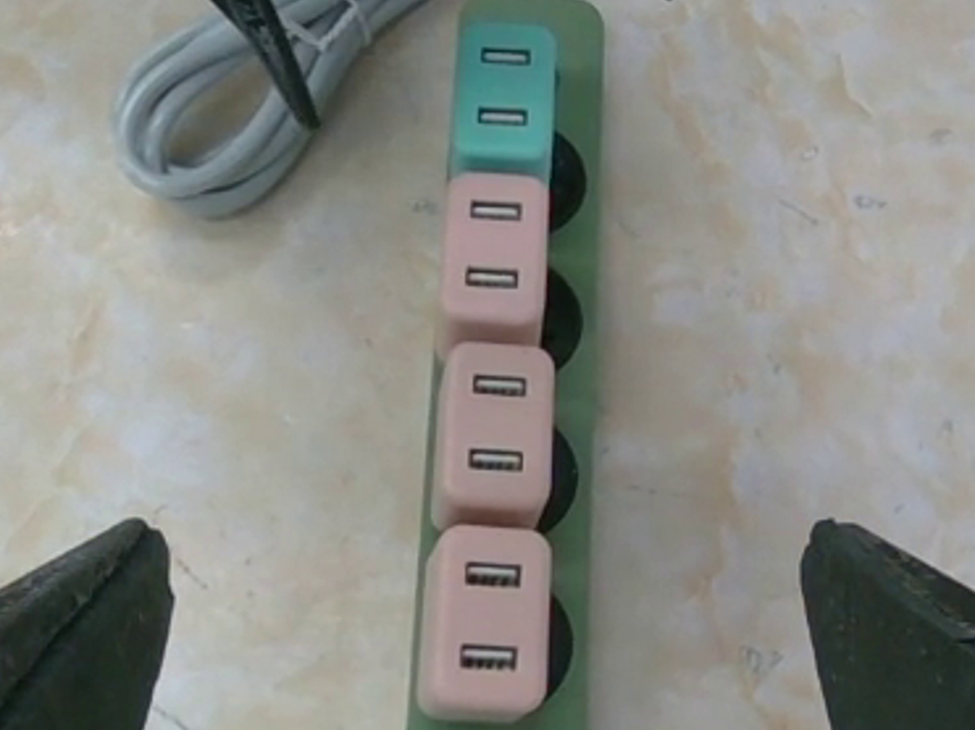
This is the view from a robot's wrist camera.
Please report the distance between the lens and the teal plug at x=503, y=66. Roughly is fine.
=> Its depth is about 29 centimetres.
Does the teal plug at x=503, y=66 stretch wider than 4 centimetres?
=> No
